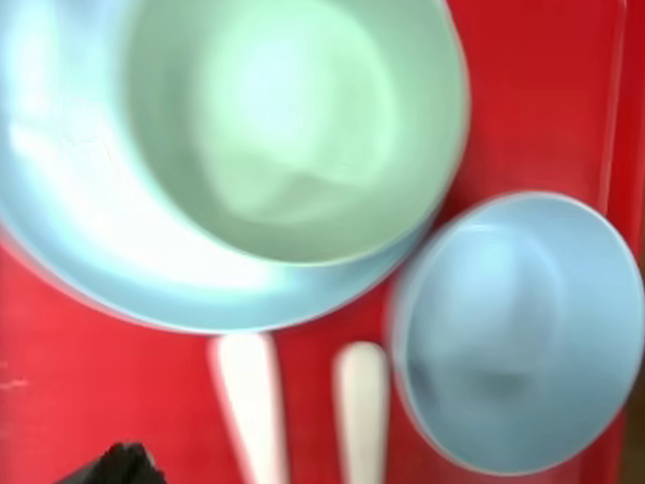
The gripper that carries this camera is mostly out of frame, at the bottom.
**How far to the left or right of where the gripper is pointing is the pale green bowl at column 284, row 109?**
53mm left.

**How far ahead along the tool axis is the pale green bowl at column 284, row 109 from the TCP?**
181mm from the fingertips.

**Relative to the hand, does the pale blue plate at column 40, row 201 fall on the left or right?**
Left, judging by the image.

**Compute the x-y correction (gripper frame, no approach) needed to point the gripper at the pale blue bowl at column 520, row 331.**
Move 53mm right and 91mm down.

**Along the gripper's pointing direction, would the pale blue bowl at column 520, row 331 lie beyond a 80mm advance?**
Yes.

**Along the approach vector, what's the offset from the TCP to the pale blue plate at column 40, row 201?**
That'd be 135mm.

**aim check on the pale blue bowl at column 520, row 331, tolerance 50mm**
No.

